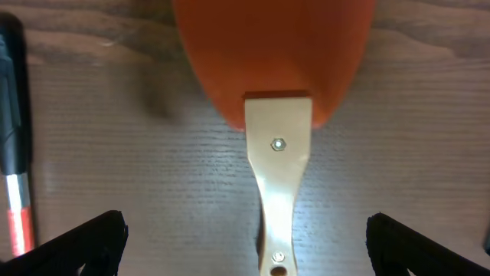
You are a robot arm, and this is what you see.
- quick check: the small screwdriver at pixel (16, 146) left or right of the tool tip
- Left
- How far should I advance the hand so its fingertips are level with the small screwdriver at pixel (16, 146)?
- About 0.053 meters
